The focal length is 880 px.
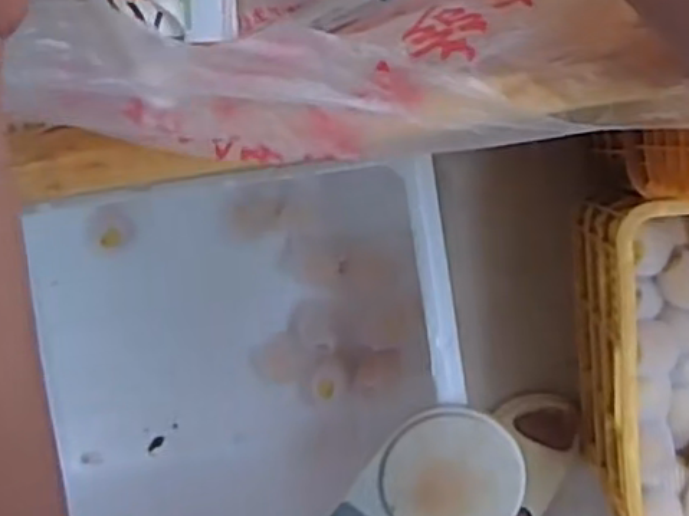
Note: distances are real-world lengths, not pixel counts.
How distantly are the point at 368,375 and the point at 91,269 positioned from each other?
0.40 metres

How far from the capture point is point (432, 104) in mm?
295

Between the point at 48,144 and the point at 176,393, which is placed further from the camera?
the point at 176,393

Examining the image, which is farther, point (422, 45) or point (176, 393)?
point (176, 393)

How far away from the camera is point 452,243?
128.7cm

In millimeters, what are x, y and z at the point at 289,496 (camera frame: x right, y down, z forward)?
(-76, 342, 1295)

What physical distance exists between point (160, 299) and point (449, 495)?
21.19 inches

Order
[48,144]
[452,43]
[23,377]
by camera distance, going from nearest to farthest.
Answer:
[23,377]
[452,43]
[48,144]

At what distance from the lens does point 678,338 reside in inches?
39.23

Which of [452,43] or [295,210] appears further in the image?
[295,210]

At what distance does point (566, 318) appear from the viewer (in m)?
1.24

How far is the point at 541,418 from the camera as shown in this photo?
1.23 metres

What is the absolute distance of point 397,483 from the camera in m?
0.92

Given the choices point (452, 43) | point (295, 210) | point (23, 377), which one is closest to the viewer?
point (23, 377)

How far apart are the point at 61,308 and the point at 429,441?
57.7 cm

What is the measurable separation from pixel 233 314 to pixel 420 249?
1.419ft

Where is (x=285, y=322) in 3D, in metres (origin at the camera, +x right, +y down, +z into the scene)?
(-0.082, 0.091, 1.273)

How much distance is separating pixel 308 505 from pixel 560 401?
38.9 cm

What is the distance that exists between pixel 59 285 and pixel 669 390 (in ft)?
2.61

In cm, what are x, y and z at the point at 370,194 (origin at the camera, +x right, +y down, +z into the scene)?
(3.7, -8.7, 118.7)

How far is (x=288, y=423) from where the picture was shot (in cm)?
128.1

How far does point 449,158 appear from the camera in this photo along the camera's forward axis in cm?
123.6

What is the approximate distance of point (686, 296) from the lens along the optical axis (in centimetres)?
98.1
